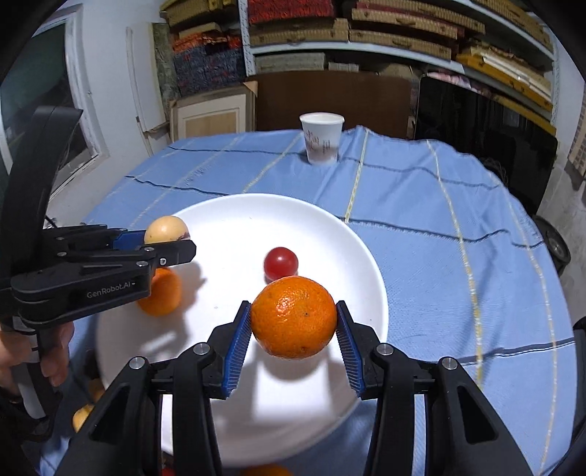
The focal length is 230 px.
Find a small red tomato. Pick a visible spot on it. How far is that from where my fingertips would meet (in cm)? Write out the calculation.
Where the fingertips would meet: pixel (296, 312), depth ≈ 12.9 cm
Small red tomato: pixel (281, 262), depth ≈ 18.6 cm
Forward = object depth - fingertip depth = 18.6 - 12.9 = 5.7 cm
Right of the fingertips ≈ -1.2 cm
Down from the fingertips ≈ -2.6 cm
Total distance = √(forward² + right² + down²) = √(5.7² + (-1.2)² + (-2.6)²) = 6.4 cm
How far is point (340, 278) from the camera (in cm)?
19.2
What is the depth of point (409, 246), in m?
0.234
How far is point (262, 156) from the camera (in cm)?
41.7
